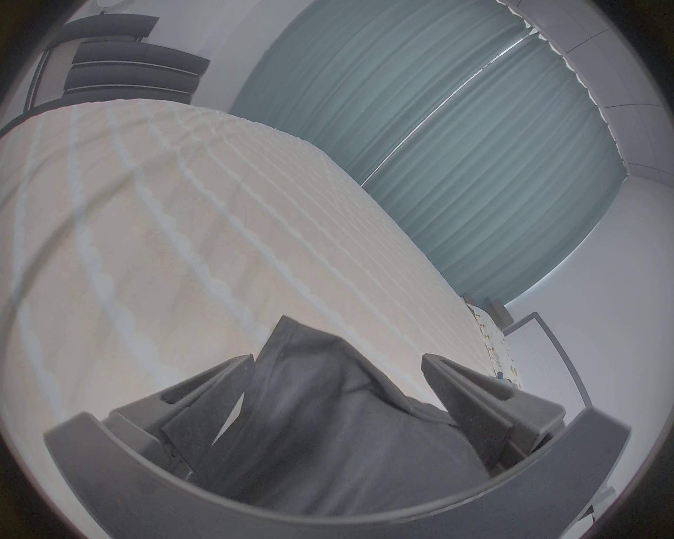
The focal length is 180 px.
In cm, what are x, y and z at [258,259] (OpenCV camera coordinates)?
(-8.5, -1.1, 19.2)

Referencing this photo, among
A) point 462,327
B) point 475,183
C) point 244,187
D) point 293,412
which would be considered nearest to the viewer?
point 293,412

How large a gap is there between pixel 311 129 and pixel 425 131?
35.41 inches

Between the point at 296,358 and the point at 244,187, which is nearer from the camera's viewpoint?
the point at 296,358

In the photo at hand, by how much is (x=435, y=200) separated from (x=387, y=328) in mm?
1319

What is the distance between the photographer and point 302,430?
10.8 cm

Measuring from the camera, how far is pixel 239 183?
0.25 meters

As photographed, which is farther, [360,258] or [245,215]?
[360,258]

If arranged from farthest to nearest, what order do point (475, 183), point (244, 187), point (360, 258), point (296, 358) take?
point (475, 183)
point (360, 258)
point (244, 187)
point (296, 358)

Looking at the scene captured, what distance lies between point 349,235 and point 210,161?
0.31 metres

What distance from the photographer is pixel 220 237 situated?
171 millimetres

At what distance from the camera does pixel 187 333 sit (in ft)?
0.34

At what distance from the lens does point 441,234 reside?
131.8 centimetres

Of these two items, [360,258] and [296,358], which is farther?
[360,258]

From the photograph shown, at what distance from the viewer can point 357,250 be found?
0.39 meters

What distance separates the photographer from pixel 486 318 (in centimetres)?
102.0

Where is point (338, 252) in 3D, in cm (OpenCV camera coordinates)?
(0.3, -3.0, 32.2)

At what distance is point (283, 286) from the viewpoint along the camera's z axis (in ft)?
0.63

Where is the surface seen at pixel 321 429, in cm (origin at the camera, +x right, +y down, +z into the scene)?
(-1.2, 12.7, 11.6)

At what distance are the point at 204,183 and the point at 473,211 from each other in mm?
1592

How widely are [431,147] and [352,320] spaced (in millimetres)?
1440

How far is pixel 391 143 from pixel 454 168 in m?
0.50

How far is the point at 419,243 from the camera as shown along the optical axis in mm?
1403
